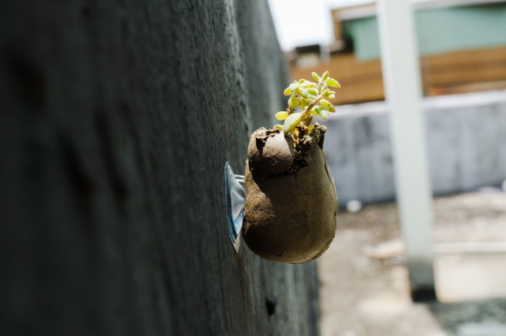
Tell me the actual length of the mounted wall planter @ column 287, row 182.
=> It measures roughly 10.4 centimeters.
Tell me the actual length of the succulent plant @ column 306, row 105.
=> It measures roughly 4.1 centimeters.
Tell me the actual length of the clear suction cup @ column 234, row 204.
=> It measures roughly 5.0 centimeters.
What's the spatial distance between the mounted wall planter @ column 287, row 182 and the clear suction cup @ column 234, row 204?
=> Estimated: 3.4 centimeters.
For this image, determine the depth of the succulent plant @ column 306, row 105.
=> It's 41.2 centimeters away.
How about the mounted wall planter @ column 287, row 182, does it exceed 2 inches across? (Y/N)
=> Y
